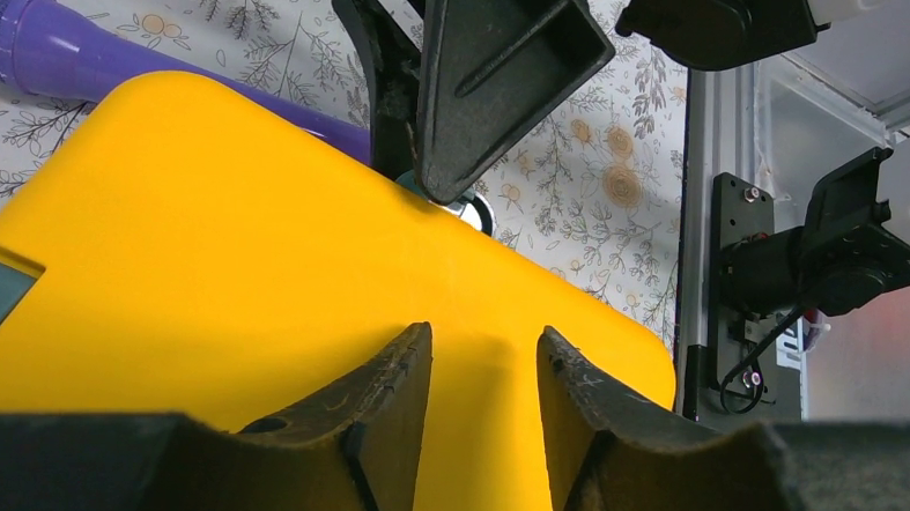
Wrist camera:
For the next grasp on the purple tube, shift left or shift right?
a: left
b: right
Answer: a
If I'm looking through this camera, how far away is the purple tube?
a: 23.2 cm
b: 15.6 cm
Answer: a
